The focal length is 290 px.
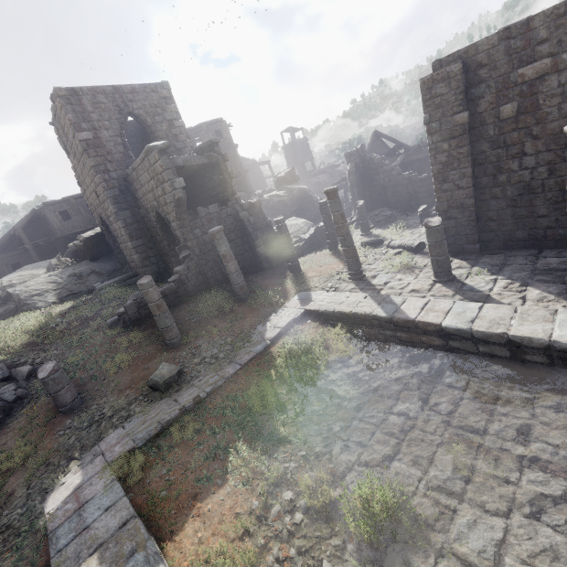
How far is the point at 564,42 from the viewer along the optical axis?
7825mm

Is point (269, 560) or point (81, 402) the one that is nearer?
point (269, 560)

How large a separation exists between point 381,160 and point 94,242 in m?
21.9

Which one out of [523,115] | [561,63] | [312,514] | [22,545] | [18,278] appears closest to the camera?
[312,514]

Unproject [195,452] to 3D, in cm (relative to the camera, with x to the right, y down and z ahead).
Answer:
(-190, 363, 634)

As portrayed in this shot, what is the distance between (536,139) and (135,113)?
18.5 m

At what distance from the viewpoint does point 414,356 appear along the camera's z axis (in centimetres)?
746

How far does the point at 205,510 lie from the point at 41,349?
10.8 m

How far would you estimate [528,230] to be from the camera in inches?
401

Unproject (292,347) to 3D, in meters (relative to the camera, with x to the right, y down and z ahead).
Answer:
(0.26, 1.85, 8.57)

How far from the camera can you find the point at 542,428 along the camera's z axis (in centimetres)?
487

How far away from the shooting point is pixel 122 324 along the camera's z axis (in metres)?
11.9

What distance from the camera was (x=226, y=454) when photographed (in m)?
6.28

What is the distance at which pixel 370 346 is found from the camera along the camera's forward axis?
843 centimetres

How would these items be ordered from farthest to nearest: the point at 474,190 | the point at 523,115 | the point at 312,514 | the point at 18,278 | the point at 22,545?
1. the point at 18,278
2. the point at 474,190
3. the point at 523,115
4. the point at 22,545
5. the point at 312,514

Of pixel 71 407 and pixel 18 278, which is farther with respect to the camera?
pixel 18 278

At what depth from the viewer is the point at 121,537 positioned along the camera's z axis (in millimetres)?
4815

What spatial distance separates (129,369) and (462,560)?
967cm

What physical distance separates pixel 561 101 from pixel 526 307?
636 centimetres

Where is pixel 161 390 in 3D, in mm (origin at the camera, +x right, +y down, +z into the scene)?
(-3551, 3095, 8560)

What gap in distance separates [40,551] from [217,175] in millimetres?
14518

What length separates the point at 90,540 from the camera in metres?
4.98
